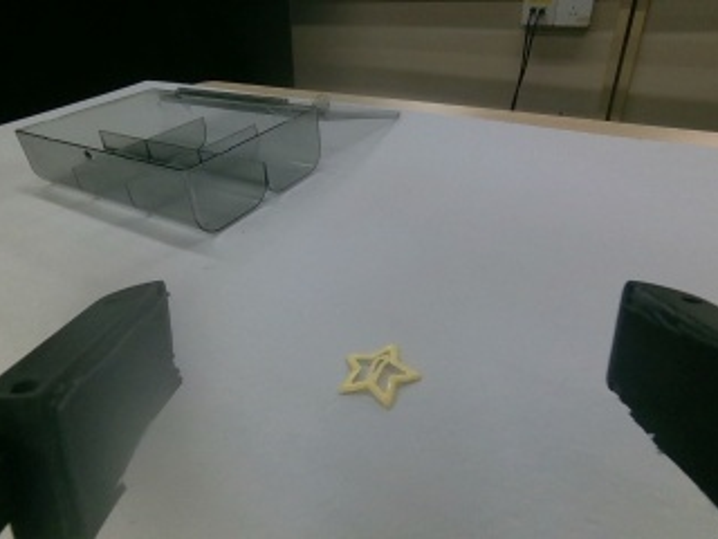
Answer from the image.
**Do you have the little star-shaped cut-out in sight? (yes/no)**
yes

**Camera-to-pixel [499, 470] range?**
0.148 m

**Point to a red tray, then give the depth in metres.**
This photo doesn't show any red tray.

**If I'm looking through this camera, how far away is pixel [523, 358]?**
0.185 m

